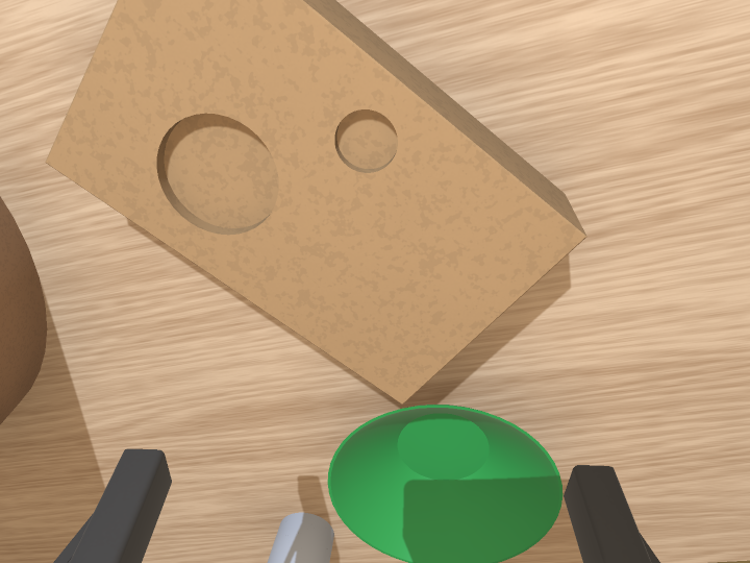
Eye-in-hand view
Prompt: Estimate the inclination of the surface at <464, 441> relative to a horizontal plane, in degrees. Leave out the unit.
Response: 0

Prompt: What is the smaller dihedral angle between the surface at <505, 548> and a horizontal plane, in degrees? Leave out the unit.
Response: 51

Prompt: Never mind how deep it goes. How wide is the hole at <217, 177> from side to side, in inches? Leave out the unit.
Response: 1.5

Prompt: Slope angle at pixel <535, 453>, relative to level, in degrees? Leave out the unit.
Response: 48

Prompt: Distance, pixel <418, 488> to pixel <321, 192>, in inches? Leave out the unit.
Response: 6.2

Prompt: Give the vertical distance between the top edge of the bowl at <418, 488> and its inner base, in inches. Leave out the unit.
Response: 1.0

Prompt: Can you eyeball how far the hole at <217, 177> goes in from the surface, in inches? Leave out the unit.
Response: 0.2

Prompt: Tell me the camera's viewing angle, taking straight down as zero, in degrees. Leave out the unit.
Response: 30

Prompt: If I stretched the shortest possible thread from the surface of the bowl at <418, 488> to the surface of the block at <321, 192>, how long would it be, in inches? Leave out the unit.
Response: 0.3

